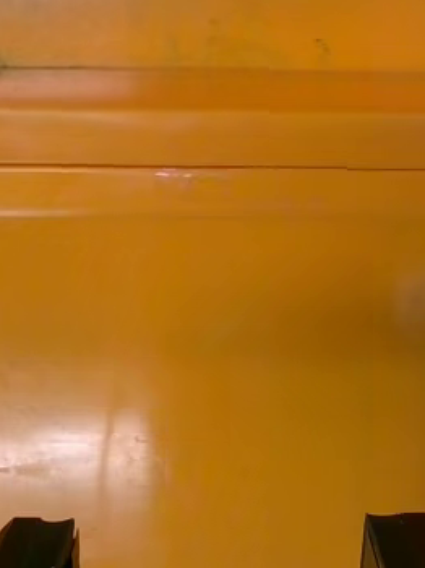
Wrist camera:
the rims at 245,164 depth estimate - 16.9 cm
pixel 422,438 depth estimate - 28.7 cm
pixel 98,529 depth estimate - 30.6 cm
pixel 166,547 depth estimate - 31.0 cm
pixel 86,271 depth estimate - 25.2 cm
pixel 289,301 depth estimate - 25.8 cm
